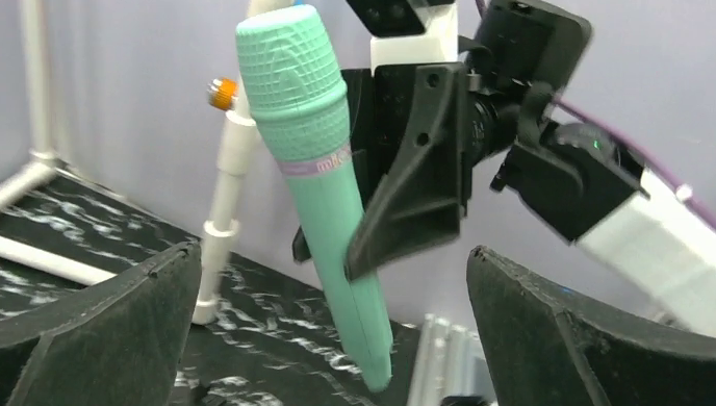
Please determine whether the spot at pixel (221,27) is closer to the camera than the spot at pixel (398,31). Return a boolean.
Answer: false
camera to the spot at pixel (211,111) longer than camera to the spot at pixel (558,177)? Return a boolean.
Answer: true
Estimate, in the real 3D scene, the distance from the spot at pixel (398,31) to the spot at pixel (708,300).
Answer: 25.4cm
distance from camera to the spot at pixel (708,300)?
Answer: 28.8cm
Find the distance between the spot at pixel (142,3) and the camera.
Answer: 62.6cm
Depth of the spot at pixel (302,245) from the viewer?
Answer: 24.6cm
